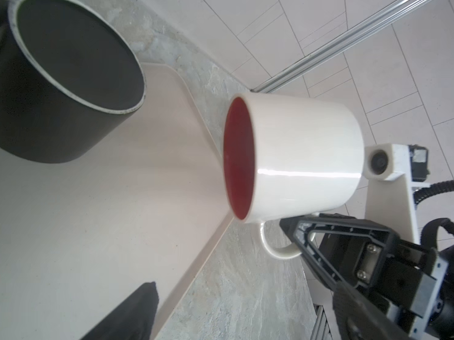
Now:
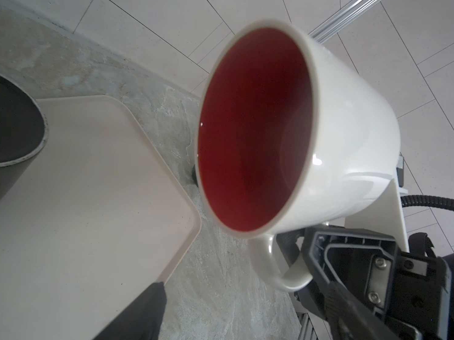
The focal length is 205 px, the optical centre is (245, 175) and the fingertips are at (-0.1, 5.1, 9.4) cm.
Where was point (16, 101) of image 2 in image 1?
[124, 56]
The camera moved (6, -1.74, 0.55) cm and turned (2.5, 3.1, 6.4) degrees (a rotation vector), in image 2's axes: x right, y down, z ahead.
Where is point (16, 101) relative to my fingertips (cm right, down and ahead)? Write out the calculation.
In image 1: (124, 56)
Lens distortion: small
Without the rotation = (124, 56) rotated by (-2.5, -3.1, -6.4) degrees = (99, 79)
Parallax in x = 99 − 16 = 83 px
Pixels from centre = 99 − 245 = -146 px
Depth = (focal length × move right − pixels from centre × move ahead) ÷ parallax = (205 × 6 − (-146) × 0.55) ÷ 83 = (1230 − (-80.3)) ÷ 83 = 1310.3 ÷ 83 = 15.8 cm
Right of the camera ≈ -17.7 cm
Down from the camera ≈ -5.4 cm
From the fingertips = (right, down, depth) − fingertips = (-17.7, -5.4, 15.8) − (-0.1, 5.1, 9.4) = (-17.6, -10.5, 6.4) cm
If I closed now, would that point be between the fingertips? no
